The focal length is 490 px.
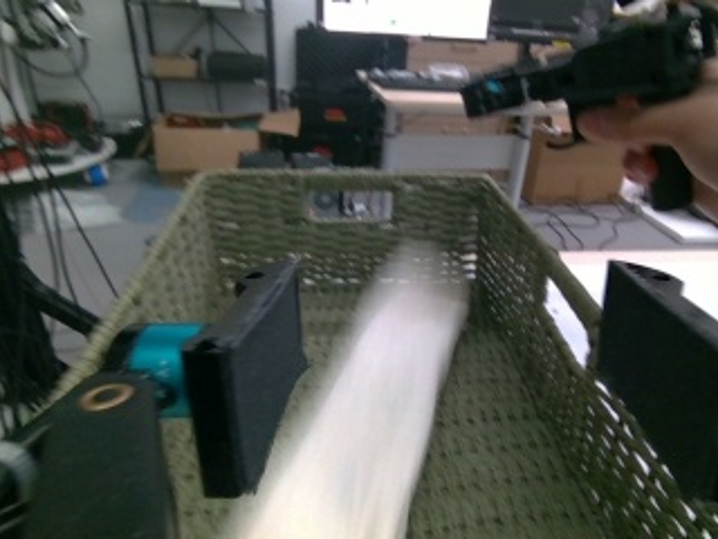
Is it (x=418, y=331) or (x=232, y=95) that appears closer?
(x=418, y=331)

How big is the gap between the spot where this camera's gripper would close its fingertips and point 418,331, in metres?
0.296

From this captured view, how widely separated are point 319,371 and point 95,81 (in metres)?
3.109

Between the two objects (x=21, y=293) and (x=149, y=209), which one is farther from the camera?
(x=149, y=209)

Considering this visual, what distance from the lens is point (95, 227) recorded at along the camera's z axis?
7.173 feet

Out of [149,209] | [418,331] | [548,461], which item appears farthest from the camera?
[149,209]

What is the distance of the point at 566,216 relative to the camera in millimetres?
2428

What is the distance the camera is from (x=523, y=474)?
0.297m

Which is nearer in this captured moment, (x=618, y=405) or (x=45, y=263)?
(x=618, y=405)

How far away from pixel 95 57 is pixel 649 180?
3.224 meters

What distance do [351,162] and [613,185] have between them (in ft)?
5.001

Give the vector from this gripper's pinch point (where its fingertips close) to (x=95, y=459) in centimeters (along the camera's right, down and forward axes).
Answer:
(-4.9, 1.4, -5.5)

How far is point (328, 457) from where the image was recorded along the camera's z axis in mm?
296

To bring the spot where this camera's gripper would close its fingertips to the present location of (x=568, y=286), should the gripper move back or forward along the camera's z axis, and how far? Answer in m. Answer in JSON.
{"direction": "forward", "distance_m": 0.175}

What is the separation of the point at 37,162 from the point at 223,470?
9.271ft

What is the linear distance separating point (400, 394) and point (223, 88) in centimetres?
313.6

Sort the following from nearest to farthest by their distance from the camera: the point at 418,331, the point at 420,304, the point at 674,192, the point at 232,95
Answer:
the point at 674,192
the point at 418,331
the point at 420,304
the point at 232,95

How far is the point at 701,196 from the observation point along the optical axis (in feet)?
0.863

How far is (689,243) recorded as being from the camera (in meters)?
2.143

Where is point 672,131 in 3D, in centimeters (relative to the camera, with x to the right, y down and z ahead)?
(16.1, -7.1, 23.6)

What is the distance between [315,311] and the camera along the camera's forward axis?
0.454 metres

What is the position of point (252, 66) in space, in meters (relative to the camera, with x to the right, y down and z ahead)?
(-0.605, -1.168, 2.861)

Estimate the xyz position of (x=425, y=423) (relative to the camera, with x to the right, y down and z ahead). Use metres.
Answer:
(0.045, 0.103, 0.322)

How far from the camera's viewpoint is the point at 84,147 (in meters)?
2.680

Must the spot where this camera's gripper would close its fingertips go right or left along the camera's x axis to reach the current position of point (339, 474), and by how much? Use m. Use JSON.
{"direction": "left", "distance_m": 0.031}

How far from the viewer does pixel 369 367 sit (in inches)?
14.32

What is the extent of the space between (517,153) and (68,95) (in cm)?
251.7
